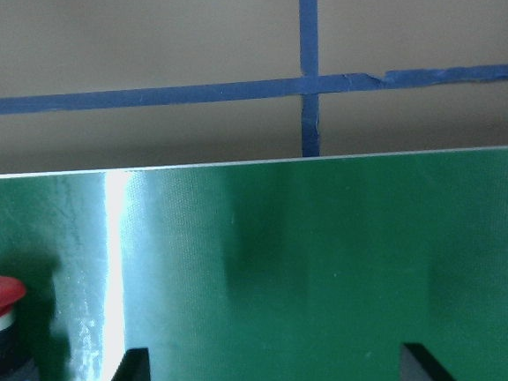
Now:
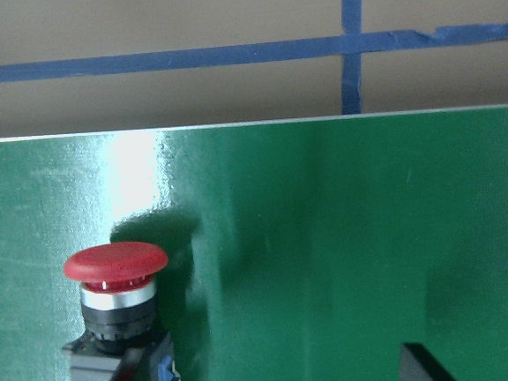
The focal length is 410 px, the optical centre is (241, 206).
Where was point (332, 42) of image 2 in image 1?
[291, 84]
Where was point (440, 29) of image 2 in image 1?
[390, 73]
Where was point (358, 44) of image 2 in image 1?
[316, 85]
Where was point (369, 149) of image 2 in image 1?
[319, 189]
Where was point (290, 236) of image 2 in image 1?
[248, 269]
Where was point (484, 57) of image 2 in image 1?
[430, 99]
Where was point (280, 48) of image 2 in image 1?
[244, 88]
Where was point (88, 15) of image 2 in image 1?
[63, 54]
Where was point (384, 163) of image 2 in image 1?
[332, 202]
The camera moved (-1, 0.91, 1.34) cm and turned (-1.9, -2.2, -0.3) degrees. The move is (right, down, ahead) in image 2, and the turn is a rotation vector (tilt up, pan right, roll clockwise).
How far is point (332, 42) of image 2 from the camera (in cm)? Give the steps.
In image 1: (291, 84)
Lens distortion: small
Corrected for the turn = (291, 84) rotated by (1.9, 2.2, 0.3) degrees = (308, 69)
Shift in y = 69 - 42 = 27 px
Pixels from centre = 69 - 206 = -137 px
Depth = (focal length * move down - pixels from centre * move ahead) / shift = (410 * 0.91 - (-137) * 1.34) / 27 = (373.1 - (-183.58)) / 27 = 556.68 / 27 = 20.6 cm
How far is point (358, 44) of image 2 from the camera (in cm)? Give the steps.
In image 1: (316, 85)
Lens distortion: small
Corrected for the turn = (316, 85) rotated by (1.9, 2.2, 0.3) degrees = (334, 69)
Shift in y = 69 - 44 = 25 px
Pixels from centre = 69 - 206 = -137 px
Depth = (focal length * move down - pixels from centre * move ahead) / shift = (410 * 0.91 - (-137) * 1.34) / 25 = (373.1 - (-183.58)) / 25 = 556.68 / 25 = 22.3 cm
